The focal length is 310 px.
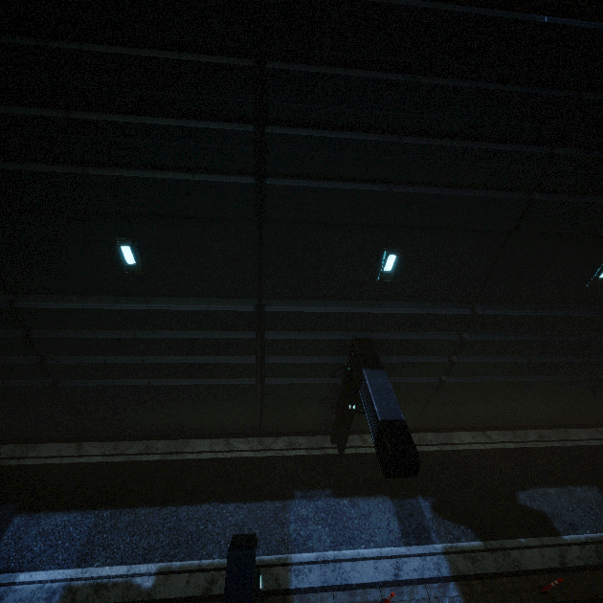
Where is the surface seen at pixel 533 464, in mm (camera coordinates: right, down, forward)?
(8504, 5969, 11275)

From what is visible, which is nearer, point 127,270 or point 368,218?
point 368,218

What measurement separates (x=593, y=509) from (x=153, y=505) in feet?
46.4

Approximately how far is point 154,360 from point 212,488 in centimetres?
461

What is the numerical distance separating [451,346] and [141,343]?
8.92 meters

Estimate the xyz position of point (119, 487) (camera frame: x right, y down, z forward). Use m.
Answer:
(-5.71, 5.82, 9.56)

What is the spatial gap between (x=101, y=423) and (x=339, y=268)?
958cm

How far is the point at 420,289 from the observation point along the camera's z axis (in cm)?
824

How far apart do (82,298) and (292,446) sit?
8193mm

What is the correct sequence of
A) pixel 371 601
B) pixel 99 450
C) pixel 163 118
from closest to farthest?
pixel 163 118 < pixel 371 601 < pixel 99 450

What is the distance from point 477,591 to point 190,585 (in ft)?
24.7

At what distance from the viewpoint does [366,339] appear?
8723 millimetres

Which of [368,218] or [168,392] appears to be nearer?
[368,218]

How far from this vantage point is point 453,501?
1002 cm

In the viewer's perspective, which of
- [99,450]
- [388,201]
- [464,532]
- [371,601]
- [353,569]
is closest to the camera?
[388,201]

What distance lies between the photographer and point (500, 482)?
10.6m

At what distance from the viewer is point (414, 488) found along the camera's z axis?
33.6 feet

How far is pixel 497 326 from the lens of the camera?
353 inches

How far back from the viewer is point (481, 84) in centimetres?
554

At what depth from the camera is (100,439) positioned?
10.8 m

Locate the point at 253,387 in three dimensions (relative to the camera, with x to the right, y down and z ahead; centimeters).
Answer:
(-152, 268, 961)

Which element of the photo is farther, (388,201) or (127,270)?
(127,270)

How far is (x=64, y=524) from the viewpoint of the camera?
8.67 meters
